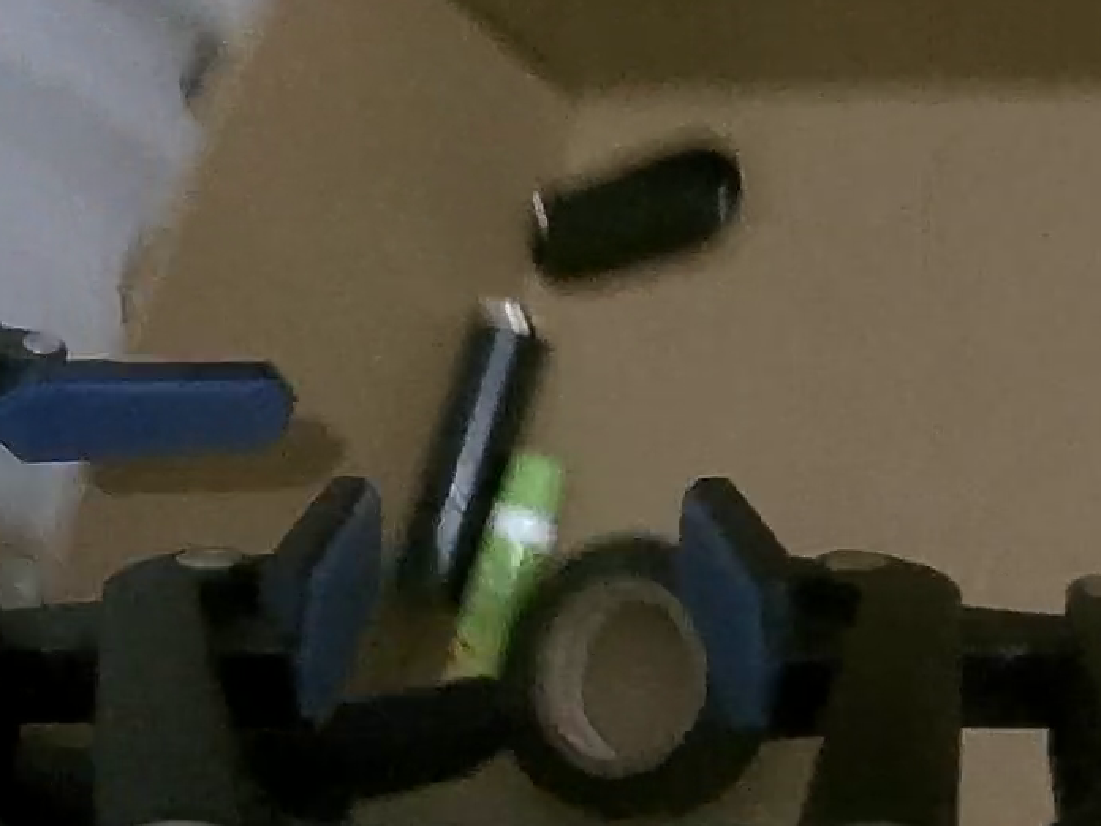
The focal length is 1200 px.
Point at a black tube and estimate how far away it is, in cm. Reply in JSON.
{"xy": [484, 445], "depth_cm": 30.4}
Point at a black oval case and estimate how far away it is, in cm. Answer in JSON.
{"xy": [638, 206], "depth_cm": 31.2}
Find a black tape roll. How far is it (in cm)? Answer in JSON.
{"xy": [616, 692], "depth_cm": 26.4}
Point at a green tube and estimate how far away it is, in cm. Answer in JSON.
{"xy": [514, 553], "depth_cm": 29.1}
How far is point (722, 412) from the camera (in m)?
0.290
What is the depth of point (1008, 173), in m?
0.263
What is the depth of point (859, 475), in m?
0.262
